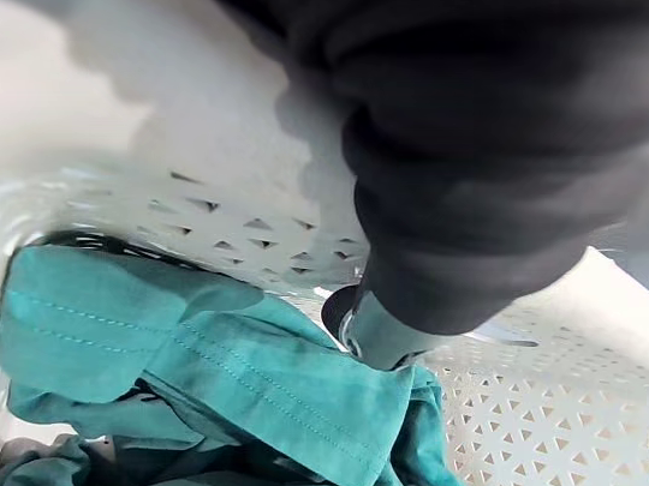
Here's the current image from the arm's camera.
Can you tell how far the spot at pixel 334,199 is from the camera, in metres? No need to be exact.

0.08

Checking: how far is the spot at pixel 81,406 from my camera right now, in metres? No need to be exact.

0.13

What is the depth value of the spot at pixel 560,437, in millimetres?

177

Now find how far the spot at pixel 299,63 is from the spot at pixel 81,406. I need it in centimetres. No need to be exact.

14

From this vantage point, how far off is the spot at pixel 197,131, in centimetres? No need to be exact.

7

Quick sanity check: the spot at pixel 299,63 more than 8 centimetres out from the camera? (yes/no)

no

